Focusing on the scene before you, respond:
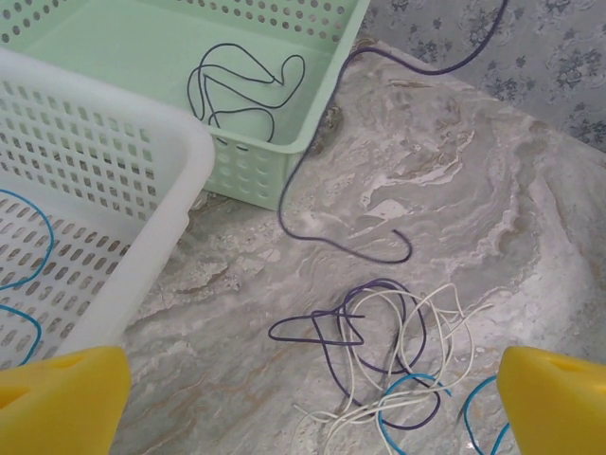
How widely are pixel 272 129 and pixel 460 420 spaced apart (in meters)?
0.276

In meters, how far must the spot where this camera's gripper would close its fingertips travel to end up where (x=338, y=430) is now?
0.159

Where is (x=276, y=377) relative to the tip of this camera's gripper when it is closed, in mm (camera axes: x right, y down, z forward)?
(-22, 61, 144)

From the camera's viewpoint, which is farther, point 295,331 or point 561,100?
point 561,100

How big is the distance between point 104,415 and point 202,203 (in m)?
0.231

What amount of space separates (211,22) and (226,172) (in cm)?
26.4

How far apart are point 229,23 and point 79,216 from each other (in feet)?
0.948

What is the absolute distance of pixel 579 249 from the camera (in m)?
0.320

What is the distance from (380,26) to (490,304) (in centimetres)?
42.6

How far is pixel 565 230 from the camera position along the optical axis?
0.330m

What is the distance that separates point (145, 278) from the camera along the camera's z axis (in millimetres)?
154

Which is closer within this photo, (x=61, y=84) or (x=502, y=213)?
(x=61, y=84)

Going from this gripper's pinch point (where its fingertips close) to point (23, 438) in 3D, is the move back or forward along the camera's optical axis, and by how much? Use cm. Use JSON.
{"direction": "back", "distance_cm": 3.1}

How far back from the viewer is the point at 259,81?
0.387m

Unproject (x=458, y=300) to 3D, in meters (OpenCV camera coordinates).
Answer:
(0.115, 0.055, 0.281)

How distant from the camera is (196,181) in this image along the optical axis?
0.608 ft

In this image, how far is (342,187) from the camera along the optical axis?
32.9 cm

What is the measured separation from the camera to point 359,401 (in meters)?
0.235

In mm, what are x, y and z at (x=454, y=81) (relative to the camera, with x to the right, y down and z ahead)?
(174, -172, 435)

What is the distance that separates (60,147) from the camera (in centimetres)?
24.2

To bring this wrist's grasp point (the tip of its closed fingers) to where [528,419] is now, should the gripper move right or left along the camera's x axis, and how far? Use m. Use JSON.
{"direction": "right", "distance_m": 0.048}

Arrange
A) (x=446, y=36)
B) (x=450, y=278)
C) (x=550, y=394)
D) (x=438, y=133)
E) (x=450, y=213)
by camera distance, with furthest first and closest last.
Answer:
(x=446, y=36) → (x=438, y=133) → (x=450, y=213) → (x=450, y=278) → (x=550, y=394)

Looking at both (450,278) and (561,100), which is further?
(561,100)

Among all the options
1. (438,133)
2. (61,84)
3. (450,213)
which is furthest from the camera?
(438,133)

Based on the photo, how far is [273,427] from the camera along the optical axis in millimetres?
222

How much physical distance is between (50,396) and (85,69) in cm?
39.7

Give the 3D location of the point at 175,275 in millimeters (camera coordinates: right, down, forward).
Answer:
(-95, 34, 267)
